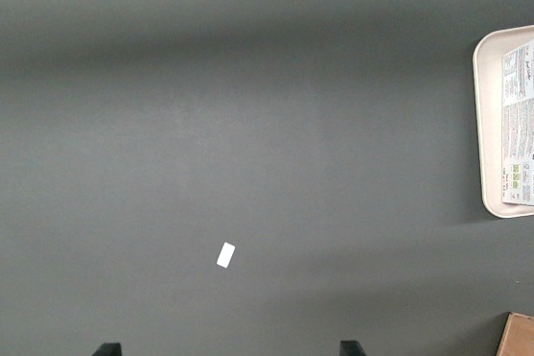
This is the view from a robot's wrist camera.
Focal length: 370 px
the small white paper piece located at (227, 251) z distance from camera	0.577 m.
